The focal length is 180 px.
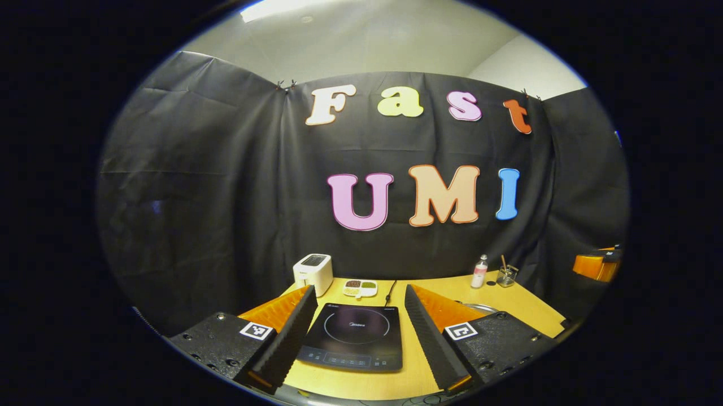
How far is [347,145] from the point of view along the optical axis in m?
0.835

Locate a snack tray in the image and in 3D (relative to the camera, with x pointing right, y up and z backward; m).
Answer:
[360, 288], at (-0.006, -0.420, -0.724)

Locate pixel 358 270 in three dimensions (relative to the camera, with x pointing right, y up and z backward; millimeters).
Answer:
(-13, -372, -854)

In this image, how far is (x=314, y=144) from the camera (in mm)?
868

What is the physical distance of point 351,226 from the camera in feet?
2.786

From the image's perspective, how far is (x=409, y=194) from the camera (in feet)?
2.597

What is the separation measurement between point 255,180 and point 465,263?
1.165 metres

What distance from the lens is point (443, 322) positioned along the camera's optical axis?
3.03 inches

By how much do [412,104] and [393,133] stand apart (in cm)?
23.0

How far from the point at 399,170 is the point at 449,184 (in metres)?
0.245

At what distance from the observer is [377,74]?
2.598 ft

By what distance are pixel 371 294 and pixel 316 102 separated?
116.1 cm

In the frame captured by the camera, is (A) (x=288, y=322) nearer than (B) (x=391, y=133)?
Yes

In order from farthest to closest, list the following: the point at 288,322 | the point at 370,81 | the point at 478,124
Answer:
the point at 370,81 → the point at 478,124 → the point at 288,322

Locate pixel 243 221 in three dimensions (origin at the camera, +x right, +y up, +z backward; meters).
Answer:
(-0.543, -0.081, -0.703)

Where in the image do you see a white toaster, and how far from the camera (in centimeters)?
(313, 272), 63.9 centimeters

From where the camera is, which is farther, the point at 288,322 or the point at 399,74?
the point at 399,74

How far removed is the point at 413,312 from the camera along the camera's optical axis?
0.367 ft

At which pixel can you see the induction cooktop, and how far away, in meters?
[353,335], 0.376 meters

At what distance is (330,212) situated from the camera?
86.8cm

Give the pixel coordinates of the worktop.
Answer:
(526, 304)
